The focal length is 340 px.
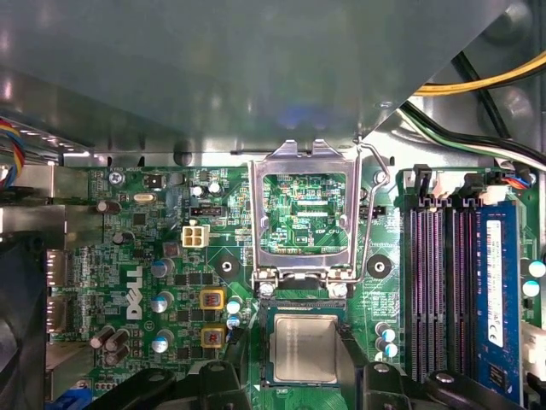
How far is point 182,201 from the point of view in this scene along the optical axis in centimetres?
16.9

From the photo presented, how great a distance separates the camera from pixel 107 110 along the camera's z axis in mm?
109

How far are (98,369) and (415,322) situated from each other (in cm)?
15.9

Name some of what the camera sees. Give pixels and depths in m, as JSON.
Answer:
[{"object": "blue memory stick", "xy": [495, 299], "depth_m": 0.145}, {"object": "motherboard", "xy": [163, 214], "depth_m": 0.170}, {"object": "cpu", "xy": [304, 347], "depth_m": 0.160}]

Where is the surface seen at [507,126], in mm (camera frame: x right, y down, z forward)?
(126, -44, 180)

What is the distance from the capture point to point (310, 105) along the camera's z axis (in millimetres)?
104

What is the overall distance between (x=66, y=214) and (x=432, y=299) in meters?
0.170

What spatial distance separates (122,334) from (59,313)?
3.2 cm

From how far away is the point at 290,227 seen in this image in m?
0.169

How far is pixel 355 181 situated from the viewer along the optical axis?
0.477ft

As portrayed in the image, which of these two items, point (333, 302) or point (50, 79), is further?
point (333, 302)

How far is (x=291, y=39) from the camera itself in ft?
0.215

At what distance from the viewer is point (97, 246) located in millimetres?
170

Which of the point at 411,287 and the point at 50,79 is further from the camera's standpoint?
the point at 411,287

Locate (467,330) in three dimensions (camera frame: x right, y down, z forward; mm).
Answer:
(93, 58, 160)

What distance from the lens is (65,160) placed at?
0.581 ft
